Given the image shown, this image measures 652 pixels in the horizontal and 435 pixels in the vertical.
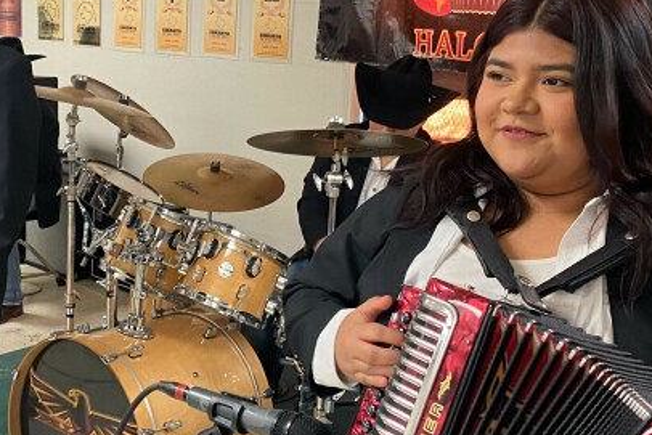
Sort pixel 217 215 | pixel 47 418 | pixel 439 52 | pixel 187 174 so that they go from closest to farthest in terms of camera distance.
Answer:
pixel 47 418 → pixel 187 174 → pixel 439 52 → pixel 217 215

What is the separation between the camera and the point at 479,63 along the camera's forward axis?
1313 millimetres

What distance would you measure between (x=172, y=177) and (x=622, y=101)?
246 centimetres

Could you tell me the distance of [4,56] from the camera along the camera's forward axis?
225 centimetres

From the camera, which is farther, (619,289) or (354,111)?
(354,111)

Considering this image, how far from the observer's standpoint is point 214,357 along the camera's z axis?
3.13m

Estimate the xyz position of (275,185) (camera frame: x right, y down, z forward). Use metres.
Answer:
(-0.18, -0.11, 3.68)

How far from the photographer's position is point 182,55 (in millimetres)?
5447

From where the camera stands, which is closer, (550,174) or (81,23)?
(550,174)

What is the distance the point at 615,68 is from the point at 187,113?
4399 millimetres

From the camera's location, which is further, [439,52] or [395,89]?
[439,52]

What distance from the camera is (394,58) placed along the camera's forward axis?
4.69 meters

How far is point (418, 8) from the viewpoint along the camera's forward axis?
181 inches

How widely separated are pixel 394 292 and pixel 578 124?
29cm

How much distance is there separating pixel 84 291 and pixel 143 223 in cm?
254

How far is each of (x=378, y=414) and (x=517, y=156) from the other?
33cm

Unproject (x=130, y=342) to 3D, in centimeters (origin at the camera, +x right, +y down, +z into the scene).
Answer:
(-56, 36, 299)

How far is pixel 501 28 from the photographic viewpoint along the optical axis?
1276 mm

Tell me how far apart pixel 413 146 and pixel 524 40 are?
213cm

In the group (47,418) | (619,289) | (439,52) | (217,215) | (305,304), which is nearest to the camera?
(619,289)

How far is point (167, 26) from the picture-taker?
5492mm

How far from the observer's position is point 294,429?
43.9 inches

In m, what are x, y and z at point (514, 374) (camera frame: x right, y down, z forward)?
(0.19, 0.16, 1.09)
